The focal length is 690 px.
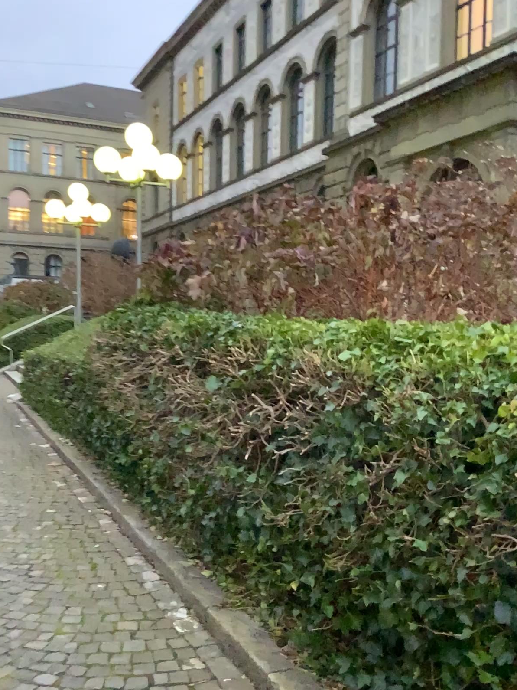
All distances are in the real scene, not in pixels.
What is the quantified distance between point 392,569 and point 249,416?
126 cm

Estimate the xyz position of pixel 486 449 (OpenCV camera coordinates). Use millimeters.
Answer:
(678, 310, 2045)

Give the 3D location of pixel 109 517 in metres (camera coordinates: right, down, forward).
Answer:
(-1.07, 1.25, 4.93)

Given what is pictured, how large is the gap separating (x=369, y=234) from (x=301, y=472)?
85.7 inches

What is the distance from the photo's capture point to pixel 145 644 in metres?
3.08

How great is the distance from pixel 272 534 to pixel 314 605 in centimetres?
44

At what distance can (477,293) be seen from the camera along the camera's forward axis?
13.6ft

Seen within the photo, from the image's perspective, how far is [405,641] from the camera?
229 centimetres

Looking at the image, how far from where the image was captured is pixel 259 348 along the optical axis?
144 inches

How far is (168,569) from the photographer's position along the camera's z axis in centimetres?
392

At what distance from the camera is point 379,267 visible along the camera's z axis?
448 centimetres

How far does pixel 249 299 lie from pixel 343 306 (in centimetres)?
87

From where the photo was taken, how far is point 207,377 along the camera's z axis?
3.83m

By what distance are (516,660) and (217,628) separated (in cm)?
161

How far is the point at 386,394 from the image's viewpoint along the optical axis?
97.5 inches

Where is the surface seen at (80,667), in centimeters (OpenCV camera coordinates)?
(-75, 136, 287)

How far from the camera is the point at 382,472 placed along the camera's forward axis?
2.45 m
